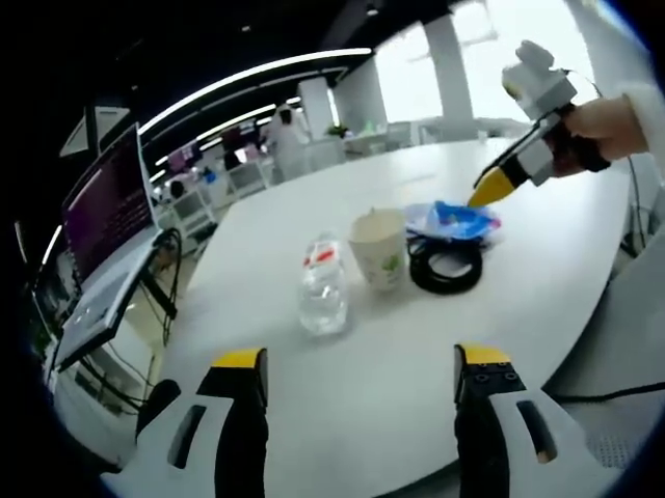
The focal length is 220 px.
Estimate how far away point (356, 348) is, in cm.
21.5
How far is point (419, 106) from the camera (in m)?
3.01
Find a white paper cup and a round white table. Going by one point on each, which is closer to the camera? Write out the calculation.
White paper cup: pixel (380, 246), depth ≈ 22.7 cm
Round white table: pixel (313, 415), depth ≈ 15.8 cm
Comparison: 15.8 < 22.7
Closer: round white table
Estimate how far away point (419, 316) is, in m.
0.23
